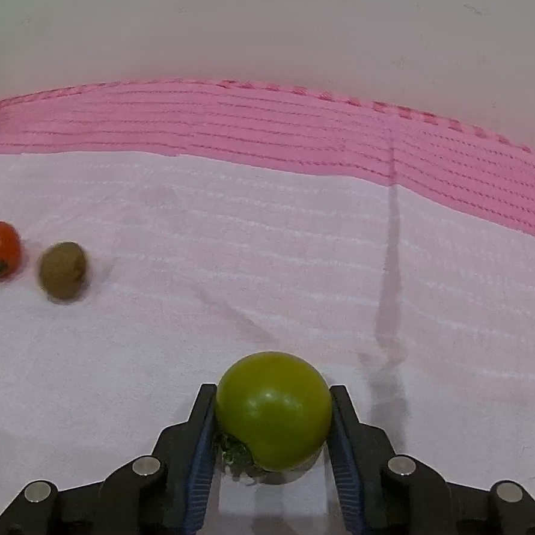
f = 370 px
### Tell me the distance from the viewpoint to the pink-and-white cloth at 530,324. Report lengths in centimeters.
15 cm

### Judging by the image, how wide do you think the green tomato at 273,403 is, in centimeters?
3 cm

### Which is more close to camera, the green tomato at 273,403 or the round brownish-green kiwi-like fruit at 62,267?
The green tomato

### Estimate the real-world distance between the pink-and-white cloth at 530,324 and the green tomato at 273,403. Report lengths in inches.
6 in

